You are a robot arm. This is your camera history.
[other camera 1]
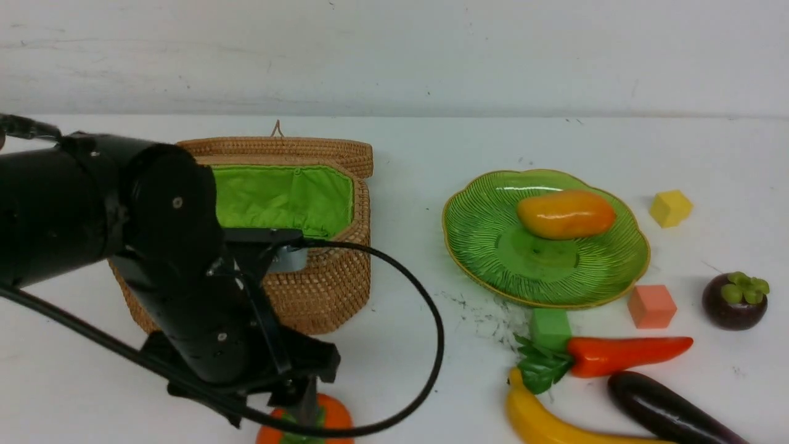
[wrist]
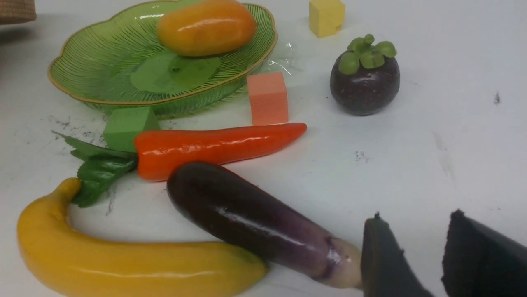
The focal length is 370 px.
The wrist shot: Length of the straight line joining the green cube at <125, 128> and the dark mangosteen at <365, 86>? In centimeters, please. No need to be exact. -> 21 centimeters
